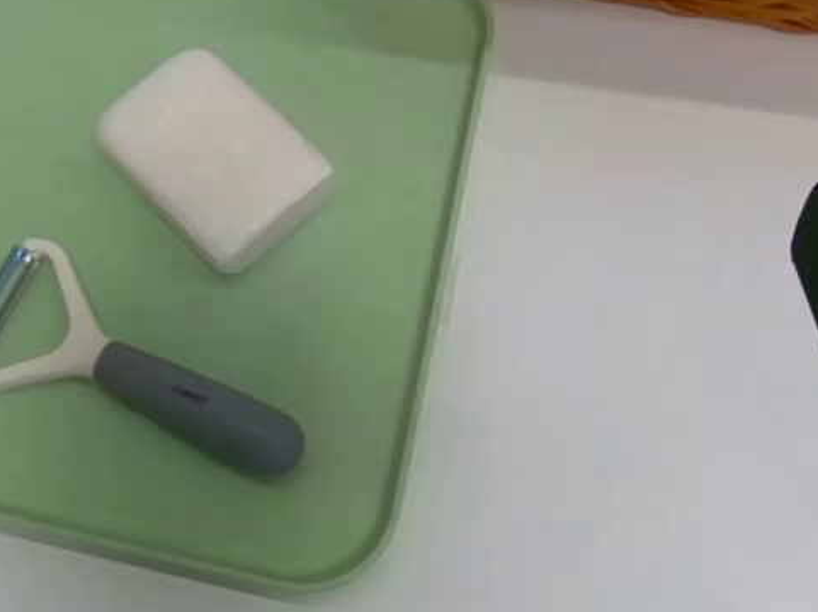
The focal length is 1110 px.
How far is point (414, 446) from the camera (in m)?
0.40
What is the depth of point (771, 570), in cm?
38.0
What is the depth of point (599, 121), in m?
0.45
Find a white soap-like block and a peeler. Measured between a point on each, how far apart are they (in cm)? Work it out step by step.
White soap-like block: pixel (203, 145), depth ≈ 43.9 cm
Peeler: pixel (218, 417), depth ≈ 40.0 cm
Difference in the image plane ≈ 10.3 cm
Depth difference = 43.9 - 40.0 = 3.9 cm
Distance = √(difference in the image plane² + depth difference²) = √(10.3² + 3.9²) = 11.0 cm
